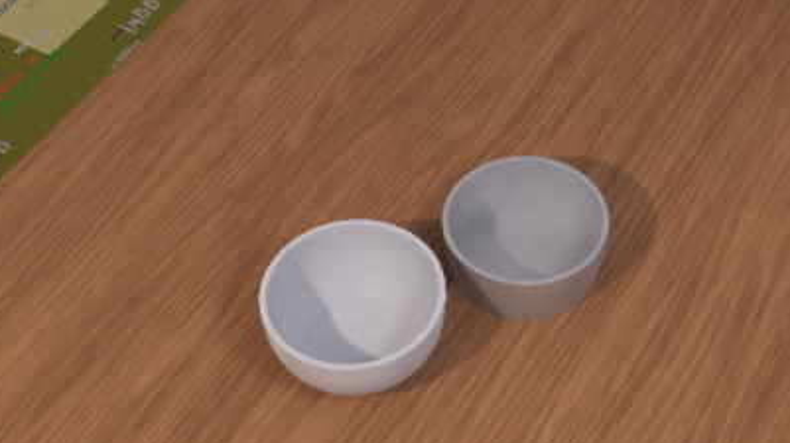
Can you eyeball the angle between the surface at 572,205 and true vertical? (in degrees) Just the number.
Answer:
8
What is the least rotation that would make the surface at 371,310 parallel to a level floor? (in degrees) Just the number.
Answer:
0
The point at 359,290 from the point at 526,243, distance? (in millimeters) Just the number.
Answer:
140
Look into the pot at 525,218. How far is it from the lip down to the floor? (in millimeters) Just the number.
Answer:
52
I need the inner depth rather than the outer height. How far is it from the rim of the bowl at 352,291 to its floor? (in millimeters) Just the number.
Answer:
62
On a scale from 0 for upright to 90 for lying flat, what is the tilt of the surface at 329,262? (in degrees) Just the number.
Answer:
18
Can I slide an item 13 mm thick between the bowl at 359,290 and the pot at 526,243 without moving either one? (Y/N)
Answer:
Y
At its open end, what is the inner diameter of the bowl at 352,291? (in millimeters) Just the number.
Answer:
124
